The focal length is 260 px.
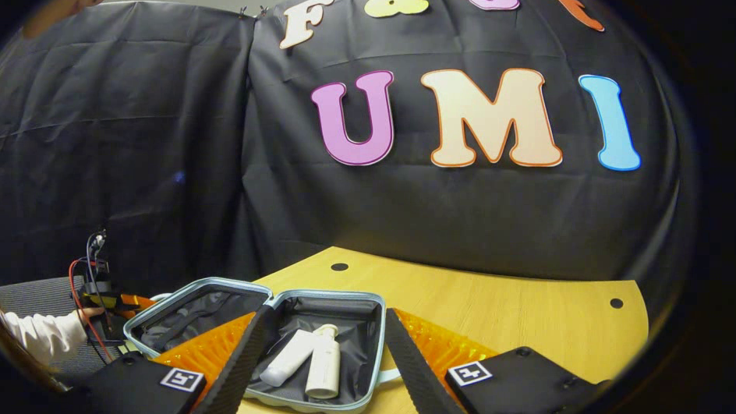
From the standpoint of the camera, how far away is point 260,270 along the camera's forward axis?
102.7 centimetres

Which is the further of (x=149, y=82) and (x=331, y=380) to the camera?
(x=149, y=82)

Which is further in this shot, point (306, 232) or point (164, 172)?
point (306, 232)

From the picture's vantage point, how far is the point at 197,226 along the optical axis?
0.767 meters

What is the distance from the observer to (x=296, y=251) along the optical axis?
97.0 centimetres

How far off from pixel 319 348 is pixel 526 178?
61.5 centimetres

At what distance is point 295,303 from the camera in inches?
18.57

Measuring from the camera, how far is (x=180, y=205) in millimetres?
705

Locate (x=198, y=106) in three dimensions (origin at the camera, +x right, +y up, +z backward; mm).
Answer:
(-624, 443, -722)

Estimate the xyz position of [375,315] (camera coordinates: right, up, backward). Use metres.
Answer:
(0.022, -0.234, -0.442)

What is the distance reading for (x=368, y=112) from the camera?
27.90 inches

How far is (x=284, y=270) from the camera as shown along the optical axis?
0.726 m

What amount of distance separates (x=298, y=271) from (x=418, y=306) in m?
0.381

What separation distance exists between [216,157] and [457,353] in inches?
39.34

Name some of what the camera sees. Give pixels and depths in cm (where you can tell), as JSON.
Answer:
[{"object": "white pump bottle", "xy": [324, 373], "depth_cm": 26.6}, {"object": "white tube", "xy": [288, 356], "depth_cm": 28.8}, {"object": "wooden table", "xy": [526, 307]}]

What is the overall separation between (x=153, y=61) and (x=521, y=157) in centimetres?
124.7

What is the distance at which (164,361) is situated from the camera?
0.192ft

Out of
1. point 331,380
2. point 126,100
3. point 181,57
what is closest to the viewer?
point 331,380
